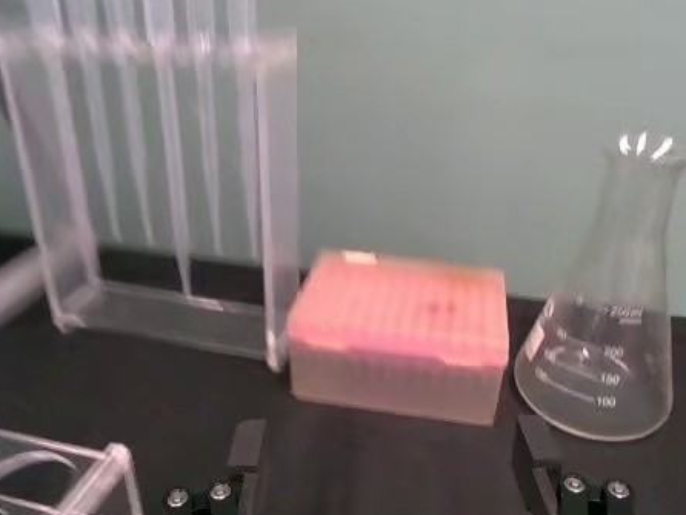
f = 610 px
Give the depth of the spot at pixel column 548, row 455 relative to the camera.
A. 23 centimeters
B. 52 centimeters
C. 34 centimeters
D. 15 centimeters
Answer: D
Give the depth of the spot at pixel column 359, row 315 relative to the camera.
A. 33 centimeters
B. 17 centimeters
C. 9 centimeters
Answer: A
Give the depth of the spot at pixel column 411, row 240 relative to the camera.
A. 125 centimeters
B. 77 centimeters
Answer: B
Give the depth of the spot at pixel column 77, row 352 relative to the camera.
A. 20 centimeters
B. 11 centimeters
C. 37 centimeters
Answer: C
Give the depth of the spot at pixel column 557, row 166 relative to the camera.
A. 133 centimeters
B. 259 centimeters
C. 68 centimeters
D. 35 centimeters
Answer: C
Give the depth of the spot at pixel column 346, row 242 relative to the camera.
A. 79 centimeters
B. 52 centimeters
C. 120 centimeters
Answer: A
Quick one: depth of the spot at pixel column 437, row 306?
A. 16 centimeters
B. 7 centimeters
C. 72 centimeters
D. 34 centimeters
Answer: D
